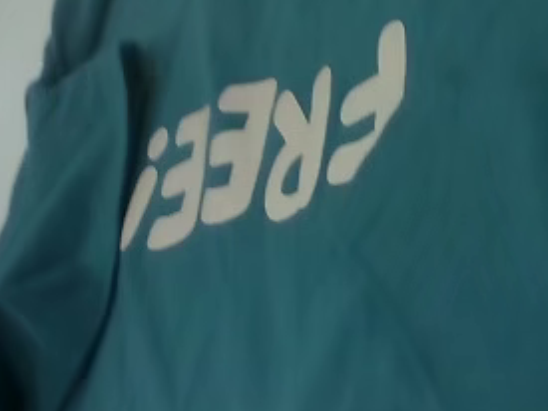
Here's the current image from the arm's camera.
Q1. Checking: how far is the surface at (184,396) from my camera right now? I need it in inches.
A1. 15.7

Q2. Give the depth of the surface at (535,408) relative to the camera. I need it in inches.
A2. 10.3

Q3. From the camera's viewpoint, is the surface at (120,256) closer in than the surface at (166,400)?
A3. No

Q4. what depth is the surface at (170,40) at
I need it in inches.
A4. 20.5

